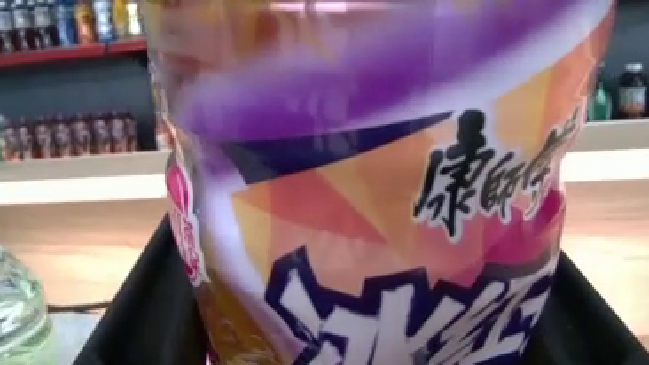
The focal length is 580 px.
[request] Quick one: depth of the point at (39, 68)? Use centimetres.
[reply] 217.7 centimetres
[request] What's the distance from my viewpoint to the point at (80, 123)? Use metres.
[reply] 2.207 metres
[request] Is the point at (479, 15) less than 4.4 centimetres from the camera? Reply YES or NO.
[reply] NO
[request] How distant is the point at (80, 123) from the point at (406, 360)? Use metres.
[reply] 2.340 metres
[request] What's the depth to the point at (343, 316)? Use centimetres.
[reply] 7.6 centimetres
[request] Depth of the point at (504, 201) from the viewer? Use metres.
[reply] 0.072 metres
